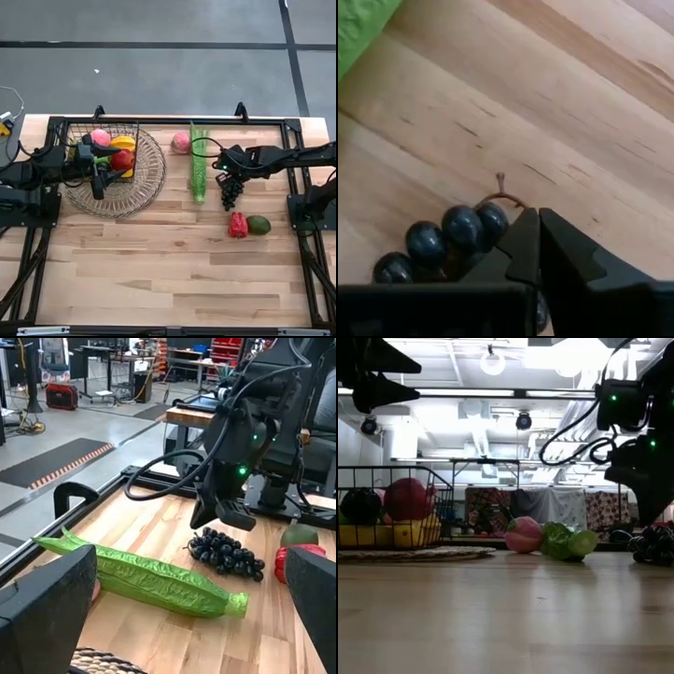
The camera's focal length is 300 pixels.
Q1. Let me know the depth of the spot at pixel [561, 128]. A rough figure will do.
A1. Around 16 centimetres.

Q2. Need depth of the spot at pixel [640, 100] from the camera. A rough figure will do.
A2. The depth is 17 centimetres.

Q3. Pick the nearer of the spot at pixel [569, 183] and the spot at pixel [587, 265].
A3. The spot at pixel [587, 265], by the look of it.

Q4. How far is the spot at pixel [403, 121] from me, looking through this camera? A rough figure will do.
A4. Roughly 15 centimetres from the viewpoint.

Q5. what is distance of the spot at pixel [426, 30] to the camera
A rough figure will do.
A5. Close to 16 centimetres.

